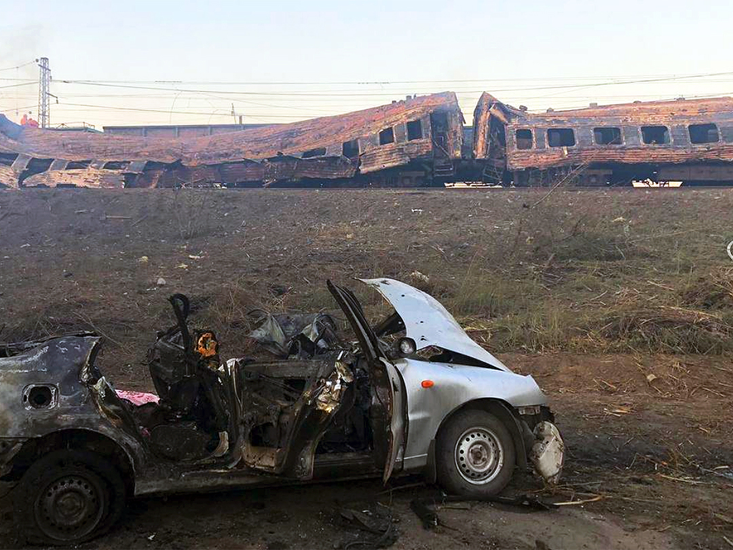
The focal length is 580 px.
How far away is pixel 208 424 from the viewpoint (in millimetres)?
3438

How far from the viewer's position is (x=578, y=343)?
22.6 ft

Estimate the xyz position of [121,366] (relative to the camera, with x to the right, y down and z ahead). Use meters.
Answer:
(-2.83, 1.05, 6.47)

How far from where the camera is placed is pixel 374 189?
51.3 feet

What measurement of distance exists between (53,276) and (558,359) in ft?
26.9

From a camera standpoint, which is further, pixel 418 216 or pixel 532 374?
pixel 418 216

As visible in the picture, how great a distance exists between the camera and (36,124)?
26051mm

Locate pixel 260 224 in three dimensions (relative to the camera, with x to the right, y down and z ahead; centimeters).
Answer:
(-242, -116, 1305)

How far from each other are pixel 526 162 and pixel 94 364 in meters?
16.2

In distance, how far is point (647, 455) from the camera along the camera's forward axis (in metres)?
4.37

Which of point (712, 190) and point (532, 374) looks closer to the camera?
point (532, 374)

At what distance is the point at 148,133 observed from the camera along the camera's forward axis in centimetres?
3465

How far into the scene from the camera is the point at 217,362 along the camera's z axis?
10.9 feet

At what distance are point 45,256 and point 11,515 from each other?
9.17 metres

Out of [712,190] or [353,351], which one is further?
[712,190]

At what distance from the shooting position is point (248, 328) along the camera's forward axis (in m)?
7.37

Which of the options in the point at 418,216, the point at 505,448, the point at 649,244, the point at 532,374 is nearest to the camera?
the point at 505,448

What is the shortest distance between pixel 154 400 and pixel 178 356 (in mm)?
820

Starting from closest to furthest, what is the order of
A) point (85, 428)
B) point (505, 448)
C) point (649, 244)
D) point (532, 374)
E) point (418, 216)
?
point (85, 428) < point (505, 448) < point (532, 374) < point (649, 244) < point (418, 216)

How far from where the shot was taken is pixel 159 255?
10.9 metres

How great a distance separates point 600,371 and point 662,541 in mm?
3293

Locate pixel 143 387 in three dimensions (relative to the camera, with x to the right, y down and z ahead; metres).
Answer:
(-2.34, 1.18, 5.89)

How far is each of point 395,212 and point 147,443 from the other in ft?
35.2
